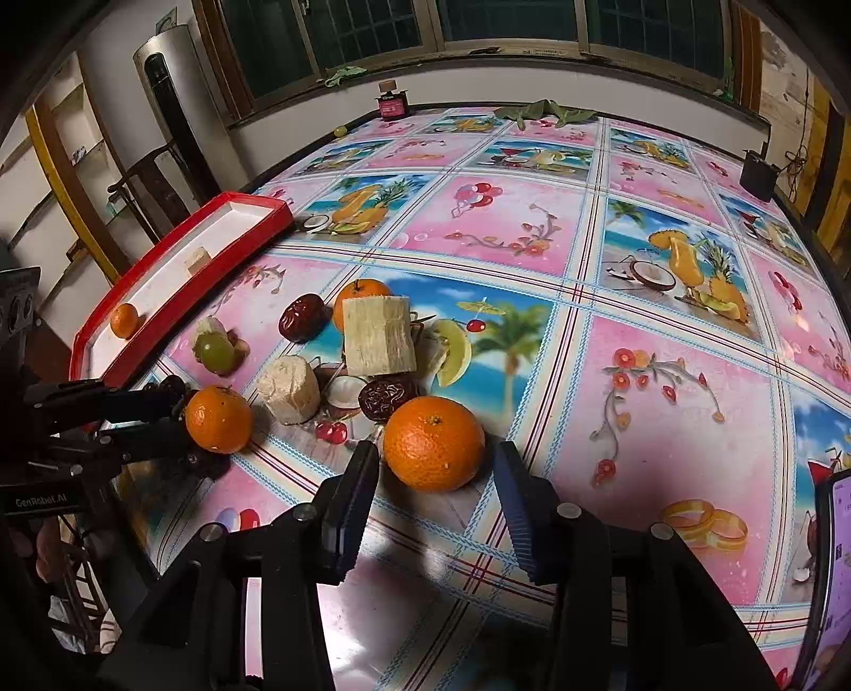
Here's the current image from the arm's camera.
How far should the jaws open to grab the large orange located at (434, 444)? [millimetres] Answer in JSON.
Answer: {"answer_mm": 37}
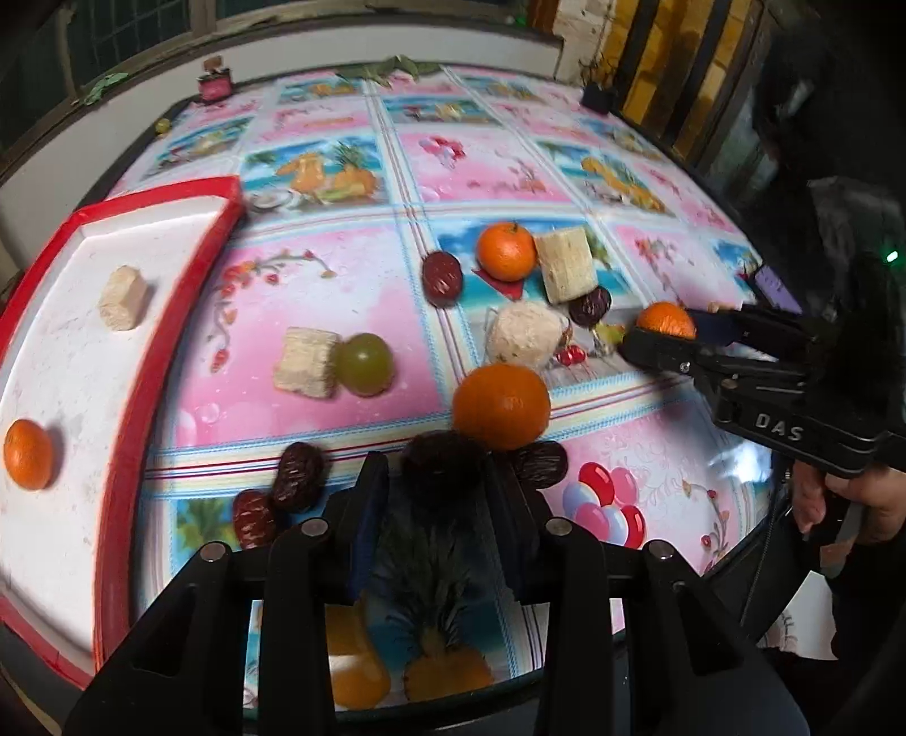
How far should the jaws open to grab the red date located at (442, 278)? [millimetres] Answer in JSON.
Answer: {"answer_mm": 21}
